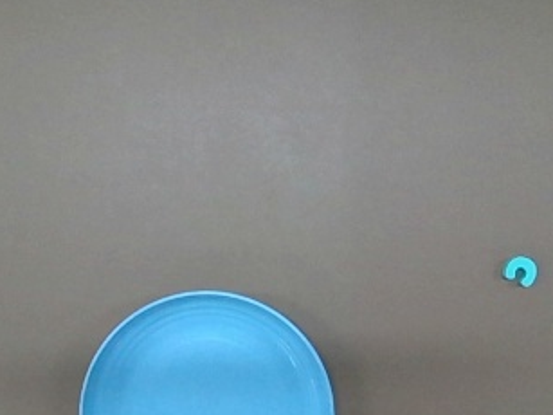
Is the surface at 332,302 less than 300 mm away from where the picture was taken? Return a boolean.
False
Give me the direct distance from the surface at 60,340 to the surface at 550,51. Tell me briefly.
That's roughly 455 mm.
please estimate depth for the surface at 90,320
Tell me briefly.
Roughly 553 mm.
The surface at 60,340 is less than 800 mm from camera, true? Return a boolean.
True
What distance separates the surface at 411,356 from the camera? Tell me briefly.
The depth is 560 mm.
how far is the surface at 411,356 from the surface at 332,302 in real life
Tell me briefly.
Roughly 78 mm.
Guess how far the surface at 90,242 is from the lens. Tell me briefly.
It's about 554 mm away.
